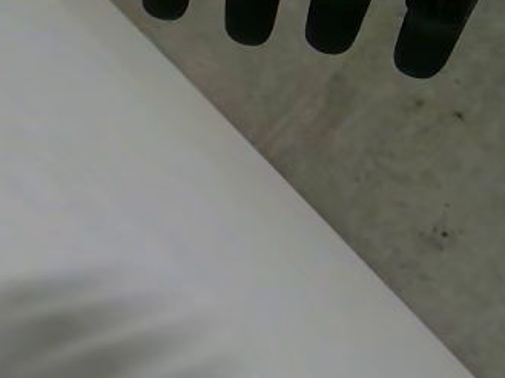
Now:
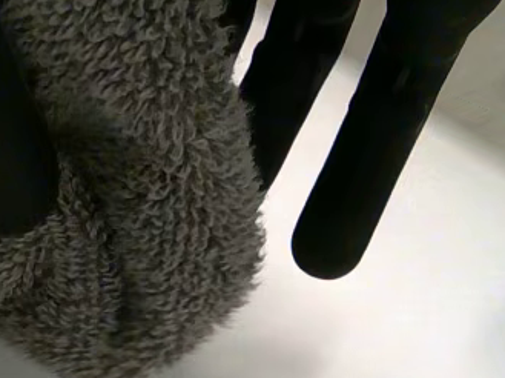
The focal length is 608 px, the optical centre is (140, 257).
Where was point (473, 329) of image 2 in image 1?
out of view
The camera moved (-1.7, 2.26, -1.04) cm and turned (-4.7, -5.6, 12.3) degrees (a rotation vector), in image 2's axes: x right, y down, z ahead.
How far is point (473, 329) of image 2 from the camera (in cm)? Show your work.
Match in image 1: out of view, so can't triangulate
Estimated depth: about 30.7 cm
